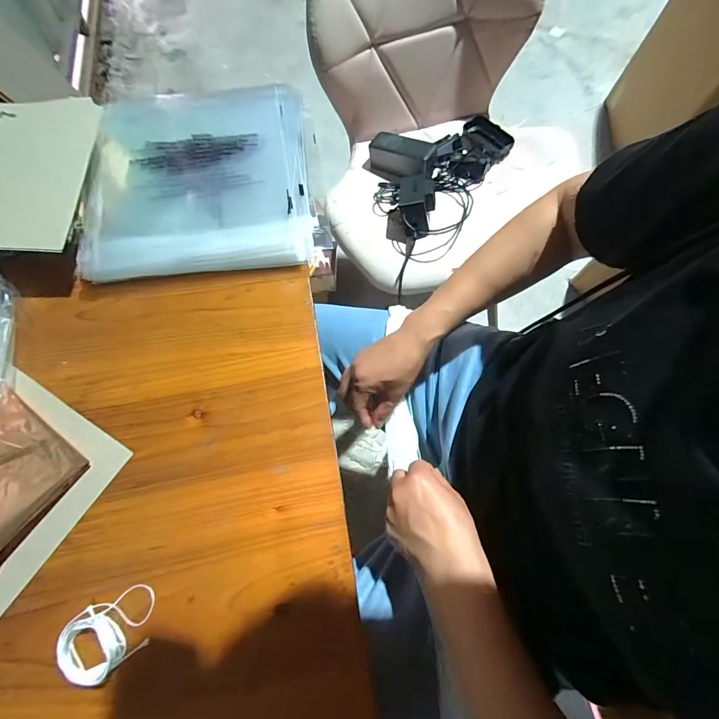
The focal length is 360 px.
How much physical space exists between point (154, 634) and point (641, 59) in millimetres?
1623

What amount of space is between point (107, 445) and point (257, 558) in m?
0.152

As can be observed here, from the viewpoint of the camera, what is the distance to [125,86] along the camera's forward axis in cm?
149.8

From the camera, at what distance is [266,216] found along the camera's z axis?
1.137ft

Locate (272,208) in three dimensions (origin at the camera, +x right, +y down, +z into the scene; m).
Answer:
(-0.084, -0.146, 0.349)

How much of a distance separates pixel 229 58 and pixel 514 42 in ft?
4.819

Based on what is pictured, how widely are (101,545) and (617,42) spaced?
6.972ft

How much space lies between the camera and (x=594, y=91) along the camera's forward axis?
4.351 ft

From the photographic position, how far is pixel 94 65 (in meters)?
1.657

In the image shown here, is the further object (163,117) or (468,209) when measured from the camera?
(468,209)

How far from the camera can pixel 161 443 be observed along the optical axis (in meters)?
0.296

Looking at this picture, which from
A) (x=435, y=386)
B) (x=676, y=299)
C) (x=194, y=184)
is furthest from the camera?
(x=435, y=386)

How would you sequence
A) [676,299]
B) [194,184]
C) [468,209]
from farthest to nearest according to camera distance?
1. [468,209]
2. [194,184]
3. [676,299]

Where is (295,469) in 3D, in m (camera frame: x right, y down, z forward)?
(-0.052, 0.090, 0.293)

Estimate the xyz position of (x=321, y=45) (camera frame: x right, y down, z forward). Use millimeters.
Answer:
(-64, -531, 607)

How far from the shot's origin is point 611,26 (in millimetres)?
1434

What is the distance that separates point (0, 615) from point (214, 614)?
149mm

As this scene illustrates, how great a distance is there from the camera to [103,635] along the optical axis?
24.6 cm

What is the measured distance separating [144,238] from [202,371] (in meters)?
0.141

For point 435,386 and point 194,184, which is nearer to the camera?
point 194,184

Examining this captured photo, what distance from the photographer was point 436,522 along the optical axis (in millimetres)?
306

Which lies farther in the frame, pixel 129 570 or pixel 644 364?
pixel 129 570

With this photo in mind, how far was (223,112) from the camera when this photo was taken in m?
0.389
